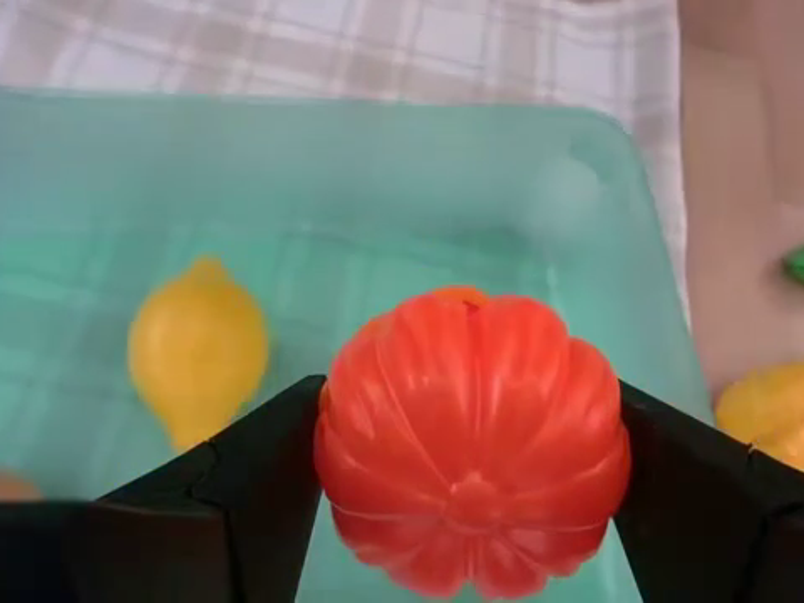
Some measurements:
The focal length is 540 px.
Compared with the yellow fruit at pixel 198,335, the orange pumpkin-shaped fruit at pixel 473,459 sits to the right in the photo.
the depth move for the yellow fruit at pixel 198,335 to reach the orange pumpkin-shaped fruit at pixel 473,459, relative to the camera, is closer
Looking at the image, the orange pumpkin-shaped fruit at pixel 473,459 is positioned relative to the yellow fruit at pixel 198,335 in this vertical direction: down.
